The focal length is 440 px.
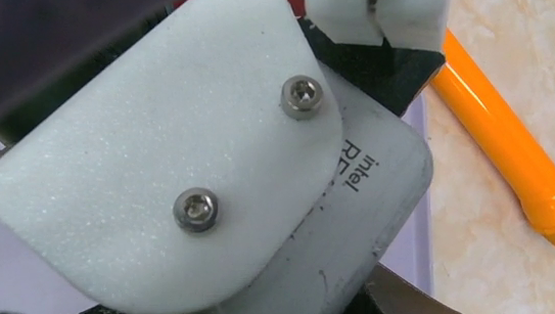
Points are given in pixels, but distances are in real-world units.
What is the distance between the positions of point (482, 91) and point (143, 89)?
12.35 inches

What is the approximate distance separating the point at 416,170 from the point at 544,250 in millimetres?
383

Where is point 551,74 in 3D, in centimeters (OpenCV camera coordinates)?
(23.3, -7.0, 36.8)

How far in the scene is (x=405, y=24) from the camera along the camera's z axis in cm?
5.6

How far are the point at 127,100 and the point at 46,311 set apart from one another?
270mm

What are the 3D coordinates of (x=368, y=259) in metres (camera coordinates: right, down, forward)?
(0.012, 0.014, 0.058)

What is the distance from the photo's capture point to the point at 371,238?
0.189ft

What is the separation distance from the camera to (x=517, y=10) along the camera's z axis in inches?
14.11

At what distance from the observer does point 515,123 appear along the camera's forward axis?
32.3 cm

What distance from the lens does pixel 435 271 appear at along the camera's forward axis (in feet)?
1.124

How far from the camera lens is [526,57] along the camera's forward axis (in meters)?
0.361

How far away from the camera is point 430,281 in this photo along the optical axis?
339mm

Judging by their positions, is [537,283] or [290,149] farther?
[537,283]

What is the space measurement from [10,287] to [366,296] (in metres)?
0.260

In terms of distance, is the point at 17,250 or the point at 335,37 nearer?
the point at 335,37

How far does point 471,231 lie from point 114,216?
0.351 metres

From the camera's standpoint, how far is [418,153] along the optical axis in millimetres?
60

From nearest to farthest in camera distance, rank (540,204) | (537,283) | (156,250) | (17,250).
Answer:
(156,250) < (17,250) < (540,204) < (537,283)

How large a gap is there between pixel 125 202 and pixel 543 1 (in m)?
0.417

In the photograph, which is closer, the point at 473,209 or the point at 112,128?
the point at 112,128

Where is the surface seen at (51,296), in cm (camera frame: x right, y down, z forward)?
(-13.9, 8.6, 27.2)

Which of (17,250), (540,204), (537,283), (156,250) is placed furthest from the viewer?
(537,283)

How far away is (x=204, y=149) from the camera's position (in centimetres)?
5.4
